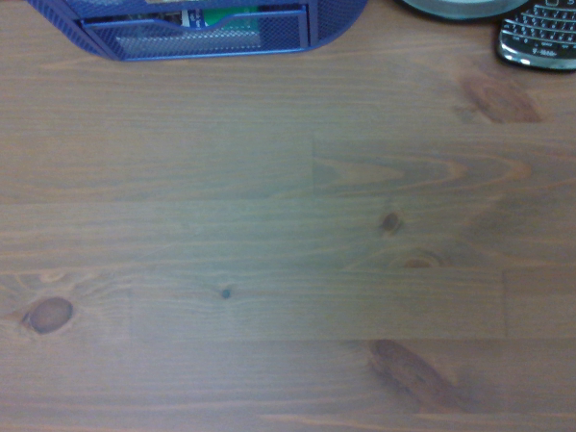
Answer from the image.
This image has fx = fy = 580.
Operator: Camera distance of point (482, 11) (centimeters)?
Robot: 36 cm.
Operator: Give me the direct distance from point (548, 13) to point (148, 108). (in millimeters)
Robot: 258 mm.
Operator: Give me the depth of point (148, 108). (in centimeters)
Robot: 38 cm.
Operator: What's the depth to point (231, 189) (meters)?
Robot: 0.37 m.
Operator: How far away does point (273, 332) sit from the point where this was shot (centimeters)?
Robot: 36 cm.
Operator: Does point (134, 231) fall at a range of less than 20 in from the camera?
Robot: Yes.
